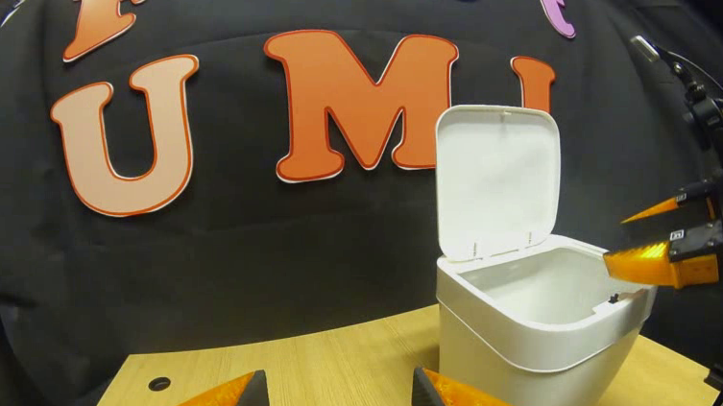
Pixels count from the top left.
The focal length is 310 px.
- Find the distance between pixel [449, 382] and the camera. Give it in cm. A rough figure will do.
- About 12 cm
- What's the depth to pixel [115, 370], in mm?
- About 449 mm
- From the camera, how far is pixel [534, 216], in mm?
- About 370 mm
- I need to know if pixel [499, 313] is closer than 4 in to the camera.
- No
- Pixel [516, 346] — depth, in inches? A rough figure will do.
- About 8 in
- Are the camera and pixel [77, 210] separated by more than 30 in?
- No
